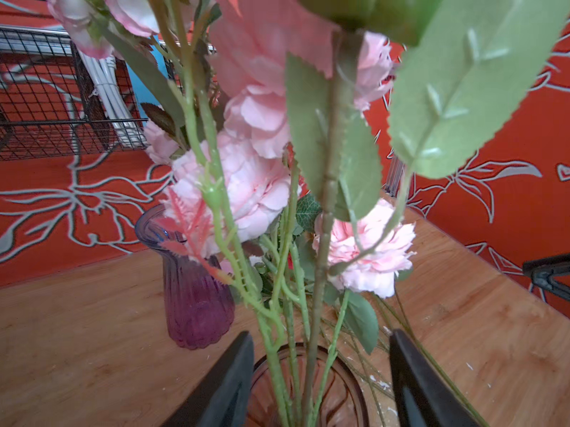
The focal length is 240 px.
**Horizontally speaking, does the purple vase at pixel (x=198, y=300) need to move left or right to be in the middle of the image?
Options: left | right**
right

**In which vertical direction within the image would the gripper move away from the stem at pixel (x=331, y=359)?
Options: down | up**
up

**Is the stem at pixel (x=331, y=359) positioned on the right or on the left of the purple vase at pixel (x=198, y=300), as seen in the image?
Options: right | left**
right

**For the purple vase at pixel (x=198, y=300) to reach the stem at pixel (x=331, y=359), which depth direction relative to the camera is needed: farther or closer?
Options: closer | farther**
closer

